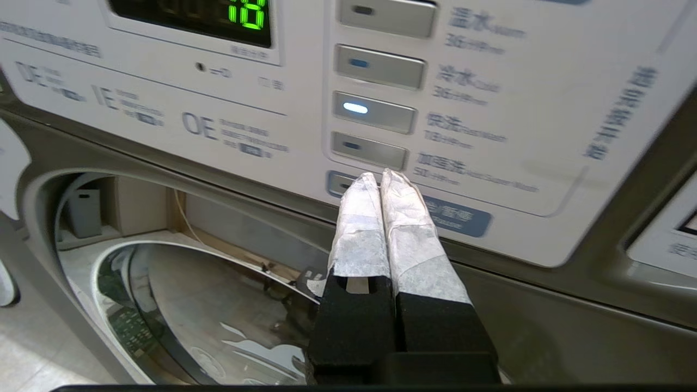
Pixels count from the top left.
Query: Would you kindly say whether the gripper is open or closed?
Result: It is closed.
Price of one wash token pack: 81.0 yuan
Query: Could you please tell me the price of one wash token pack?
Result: 81.0 yuan
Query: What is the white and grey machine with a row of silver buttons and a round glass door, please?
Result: A coin-laundry style washing machine
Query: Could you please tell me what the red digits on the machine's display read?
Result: The lit digits are actually green, and they read 18.
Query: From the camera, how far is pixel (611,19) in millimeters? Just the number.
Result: 84
